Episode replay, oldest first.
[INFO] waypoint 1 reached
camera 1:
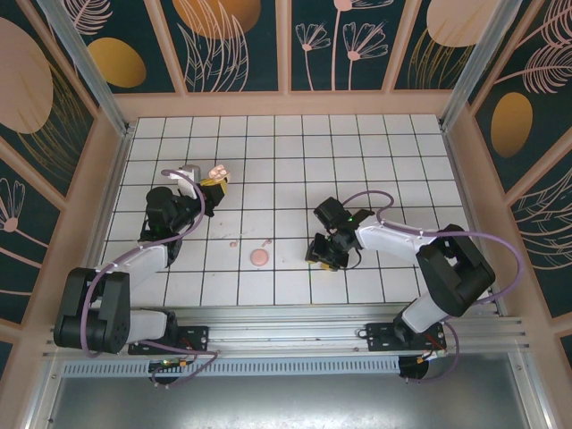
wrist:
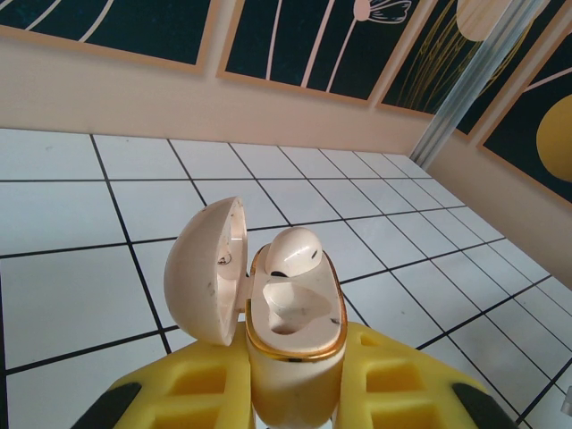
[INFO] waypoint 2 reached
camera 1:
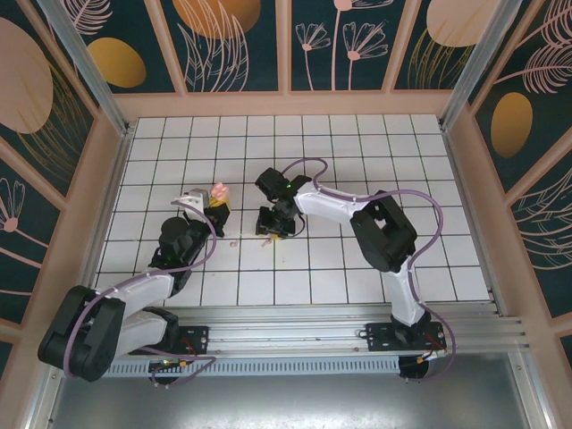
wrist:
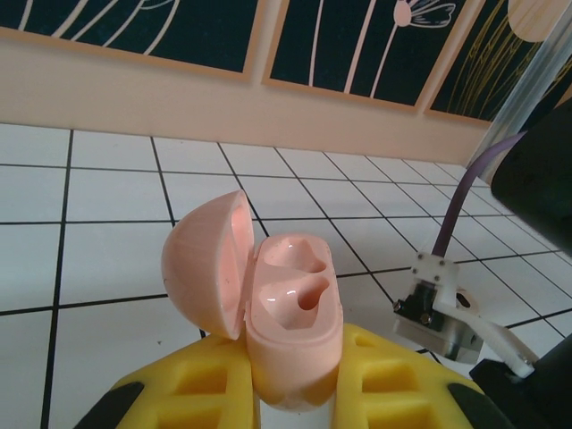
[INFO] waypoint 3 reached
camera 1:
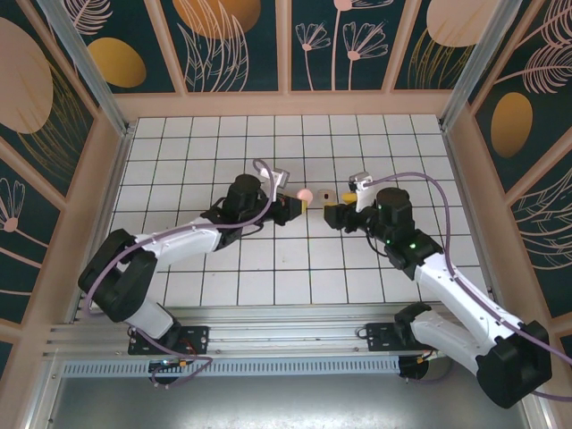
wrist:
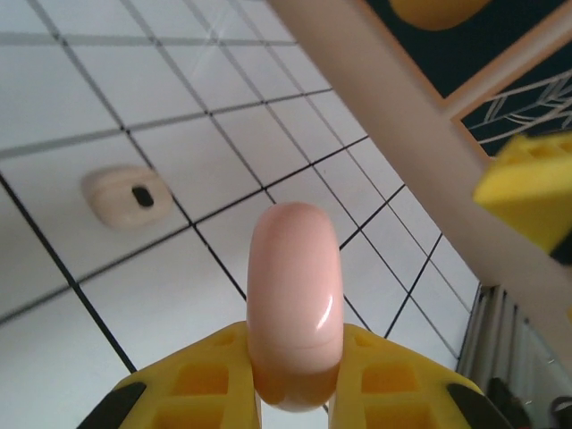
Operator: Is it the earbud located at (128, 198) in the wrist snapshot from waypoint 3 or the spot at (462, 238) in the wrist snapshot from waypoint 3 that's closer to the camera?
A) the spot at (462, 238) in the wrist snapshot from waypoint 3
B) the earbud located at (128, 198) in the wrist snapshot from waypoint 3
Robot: B
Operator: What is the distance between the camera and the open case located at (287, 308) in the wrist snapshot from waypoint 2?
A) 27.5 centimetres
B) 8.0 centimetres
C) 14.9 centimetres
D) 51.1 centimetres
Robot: B
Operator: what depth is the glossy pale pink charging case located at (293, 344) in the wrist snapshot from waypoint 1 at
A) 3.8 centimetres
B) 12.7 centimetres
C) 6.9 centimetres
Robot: C
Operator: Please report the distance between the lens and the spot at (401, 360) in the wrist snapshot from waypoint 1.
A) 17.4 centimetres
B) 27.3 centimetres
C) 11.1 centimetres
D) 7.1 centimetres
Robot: D
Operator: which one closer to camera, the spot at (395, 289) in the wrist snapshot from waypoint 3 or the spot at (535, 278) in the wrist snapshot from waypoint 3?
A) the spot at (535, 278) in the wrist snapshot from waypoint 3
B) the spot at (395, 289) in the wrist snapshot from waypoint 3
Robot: B
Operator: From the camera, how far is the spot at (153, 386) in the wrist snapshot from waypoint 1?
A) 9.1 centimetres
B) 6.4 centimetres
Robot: B
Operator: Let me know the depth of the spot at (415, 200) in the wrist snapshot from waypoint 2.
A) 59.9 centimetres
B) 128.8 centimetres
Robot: A
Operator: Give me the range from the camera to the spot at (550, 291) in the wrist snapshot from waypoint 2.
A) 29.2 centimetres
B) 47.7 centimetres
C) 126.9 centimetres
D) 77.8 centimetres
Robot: B
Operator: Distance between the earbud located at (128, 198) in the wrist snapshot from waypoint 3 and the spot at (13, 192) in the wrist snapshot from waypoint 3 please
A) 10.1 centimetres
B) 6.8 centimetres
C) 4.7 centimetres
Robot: B
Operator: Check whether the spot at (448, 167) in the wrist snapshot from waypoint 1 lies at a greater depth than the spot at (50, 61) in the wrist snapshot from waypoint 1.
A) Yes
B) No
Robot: A
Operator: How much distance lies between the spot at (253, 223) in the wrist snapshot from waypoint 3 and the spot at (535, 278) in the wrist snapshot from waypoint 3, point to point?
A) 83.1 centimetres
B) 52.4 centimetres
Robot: B
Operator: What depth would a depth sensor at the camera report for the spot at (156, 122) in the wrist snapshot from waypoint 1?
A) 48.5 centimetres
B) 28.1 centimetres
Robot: A
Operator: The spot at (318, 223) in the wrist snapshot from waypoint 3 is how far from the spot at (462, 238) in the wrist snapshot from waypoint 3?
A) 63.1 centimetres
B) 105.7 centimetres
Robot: A
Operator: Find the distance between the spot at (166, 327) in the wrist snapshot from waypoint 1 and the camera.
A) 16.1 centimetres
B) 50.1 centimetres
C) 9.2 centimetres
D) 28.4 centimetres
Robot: D
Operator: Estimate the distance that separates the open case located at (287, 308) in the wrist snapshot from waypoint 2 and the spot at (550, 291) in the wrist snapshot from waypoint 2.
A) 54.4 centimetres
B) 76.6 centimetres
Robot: A
